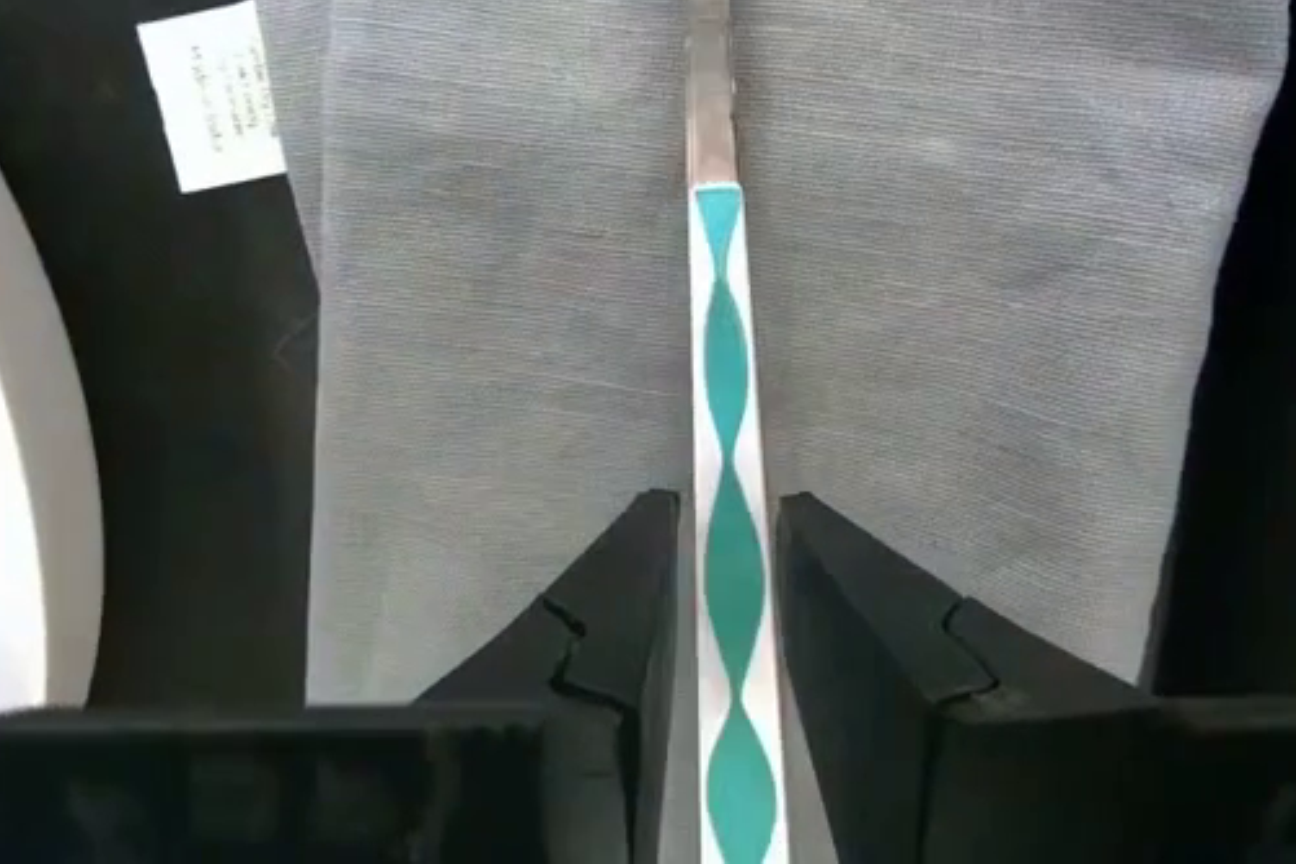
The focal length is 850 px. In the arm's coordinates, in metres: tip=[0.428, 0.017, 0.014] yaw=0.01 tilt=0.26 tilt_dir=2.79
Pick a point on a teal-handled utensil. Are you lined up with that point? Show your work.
Teal-handled utensil: at (720, 425)
Spot straight below the gripper: (751, 533)
Error right in the picture ≈ -0.006 m
Error up in the picture ≈ 0.012 m
Picture right, in the arm's axes = (cos(yaw), sin(yaw)) = (cos(0.01), sin(0.01)) = (1.000, 0.010)
Picture up, in the arm's axes = (-sin(yaw), cos(yaw)) = (-0.010, 1.000)
Move = error right · picture right + error up · picture up = -0.006 · (1.000, 0.010) + 0.012 · (-0.010, 1.000) = (-0.006, 0.012) m
New position = tip + move = (0.428, 0.017) + (-0.006, 0.012) = (0.422, 0.029) m
Distance to move = √((-0.006)² + 0.012²) = 0.013 m
Lined up (within 0.02 m)? 0.013 < 0.02, so yes
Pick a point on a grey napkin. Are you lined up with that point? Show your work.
Grey napkin: at (979, 244)
Spot straight below the gripper: (751, 533)
Error right in the picture ≈ 0.025 m
Error up in the picture ≈ 0.037 m
Picture right, in the arm's axes = (cos(yaw), sin(yaw)) = (cos(0.01), sin(0.01)) = (1.000, 0.010)
Picture up, in the arm's axes = (-sin(yaw), cos(yaw)) = (-0.010, 1.000)
Move = error right · picture right + error up · picture up = 0.025 · (1.000, 0.010) + 0.037 · (-0.010, 1.000) = (0.025, 0.037) m
New position = tip + move = (0.428, 0.017) + (0.025, 0.037) = (0.453, 0.054) m
Distance to move = √(0.025² + 0.037²) = 0.045 m
Lined up (within 0.02 m)? 0.045 ≥ 0.02, so no
